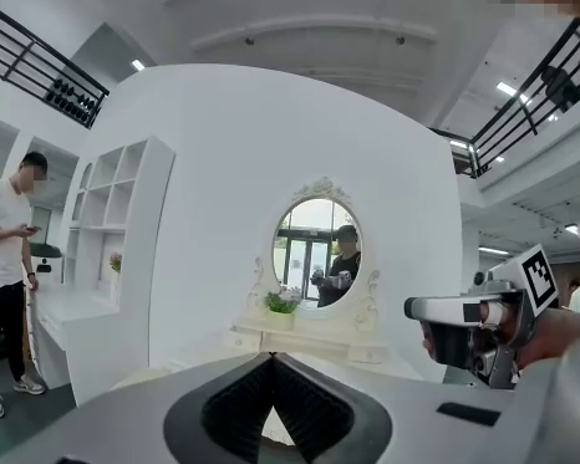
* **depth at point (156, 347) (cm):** 98.2
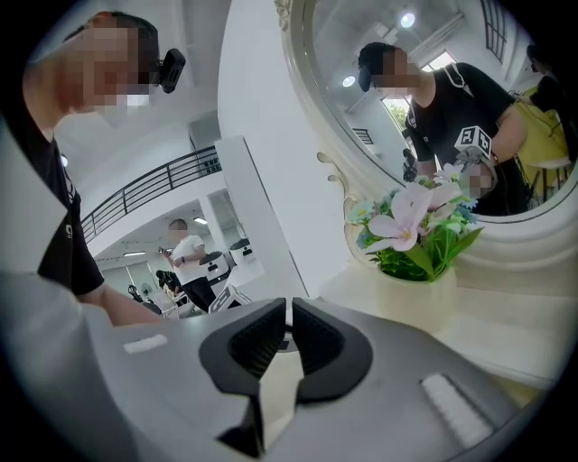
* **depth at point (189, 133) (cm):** 319.3
